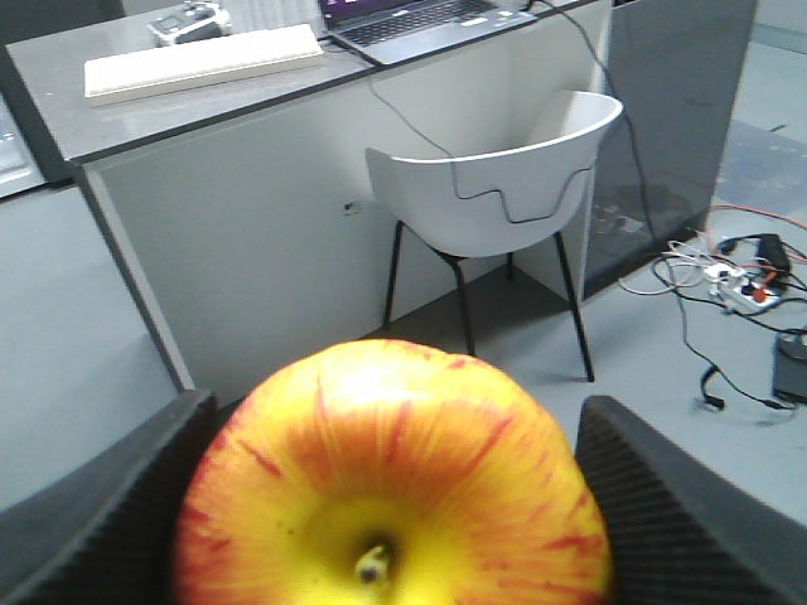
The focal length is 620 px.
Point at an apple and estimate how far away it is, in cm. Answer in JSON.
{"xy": [391, 473], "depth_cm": 9.2}
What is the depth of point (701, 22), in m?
1.626
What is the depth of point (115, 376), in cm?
189.1
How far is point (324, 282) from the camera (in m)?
1.750
